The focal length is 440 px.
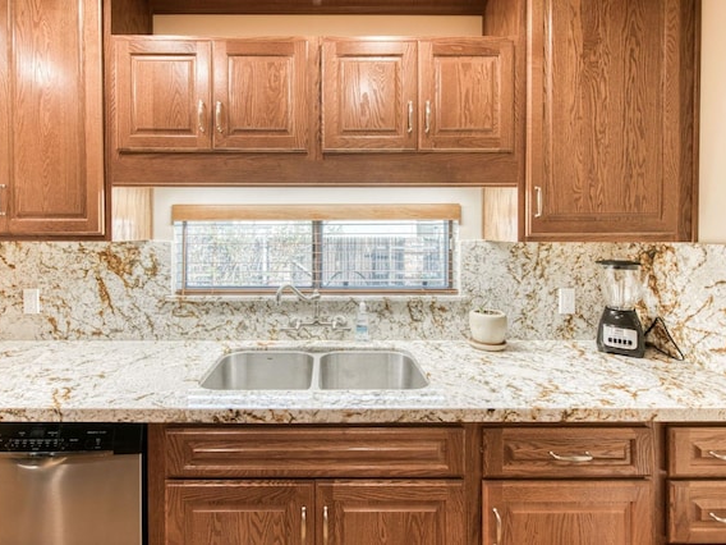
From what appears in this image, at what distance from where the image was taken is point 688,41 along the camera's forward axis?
1.62m

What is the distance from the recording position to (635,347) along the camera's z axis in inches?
68.6

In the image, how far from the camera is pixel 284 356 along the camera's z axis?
1884 mm

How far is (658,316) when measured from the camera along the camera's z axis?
182 cm

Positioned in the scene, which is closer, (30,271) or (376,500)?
(376,500)

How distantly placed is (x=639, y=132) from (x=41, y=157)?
84.9 inches

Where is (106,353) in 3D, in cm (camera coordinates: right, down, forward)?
(-103, 33, 172)

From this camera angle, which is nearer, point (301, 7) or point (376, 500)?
point (376, 500)

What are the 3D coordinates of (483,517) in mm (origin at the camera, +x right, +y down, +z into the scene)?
(347, 705, 1273)

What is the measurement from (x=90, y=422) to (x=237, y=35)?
1.64m

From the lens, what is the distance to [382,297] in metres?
1.99

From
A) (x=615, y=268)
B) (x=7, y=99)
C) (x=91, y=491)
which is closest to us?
(x=91, y=491)

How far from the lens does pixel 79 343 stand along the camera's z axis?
1.88 meters

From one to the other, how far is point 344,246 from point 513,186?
0.78 metres

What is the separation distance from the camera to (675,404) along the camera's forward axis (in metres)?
1.27

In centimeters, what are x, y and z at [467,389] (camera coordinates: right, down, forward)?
(32, 36, 137)

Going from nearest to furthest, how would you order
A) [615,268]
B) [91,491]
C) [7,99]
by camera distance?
1. [91,491]
2. [7,99]
3. [615,268]

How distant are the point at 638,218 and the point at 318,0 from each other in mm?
1548

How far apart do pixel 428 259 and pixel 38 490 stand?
1.63 m

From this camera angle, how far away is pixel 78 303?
74.9 inches

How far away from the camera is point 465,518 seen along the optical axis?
1275 mm

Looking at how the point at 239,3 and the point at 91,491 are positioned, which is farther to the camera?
the point at 239,3

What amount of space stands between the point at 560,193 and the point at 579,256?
52cm
